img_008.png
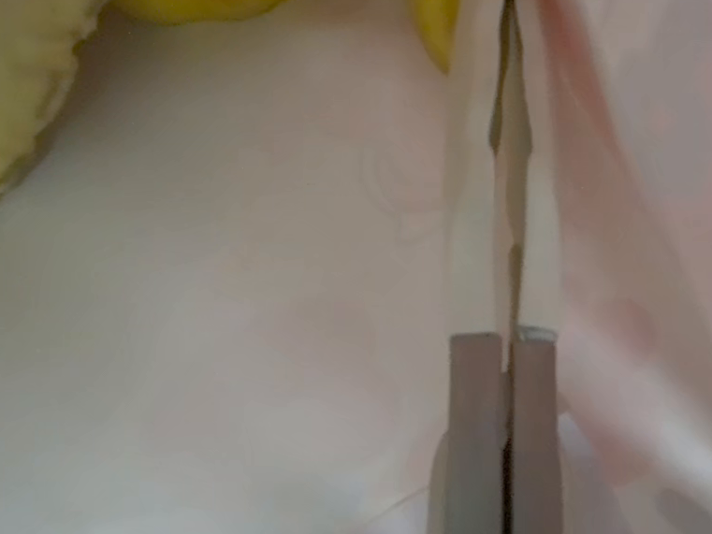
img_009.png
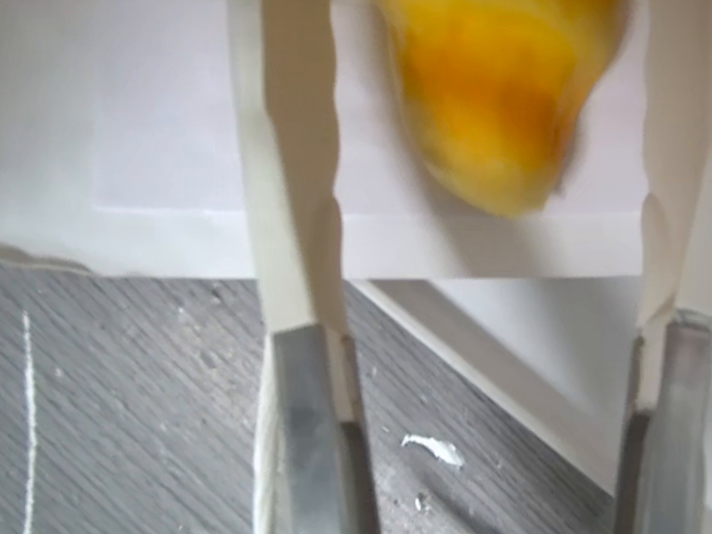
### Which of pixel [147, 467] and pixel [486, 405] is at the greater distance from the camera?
pixel [147, 467]

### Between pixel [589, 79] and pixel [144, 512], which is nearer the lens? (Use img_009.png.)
pixel [589, 79]

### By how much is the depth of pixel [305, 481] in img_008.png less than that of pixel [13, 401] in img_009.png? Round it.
4 centimeters

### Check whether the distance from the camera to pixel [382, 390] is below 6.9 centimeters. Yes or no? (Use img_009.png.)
no

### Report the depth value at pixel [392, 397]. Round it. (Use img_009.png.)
about 16 centimeters

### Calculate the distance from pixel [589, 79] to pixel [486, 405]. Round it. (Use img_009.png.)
about 8 centimeters

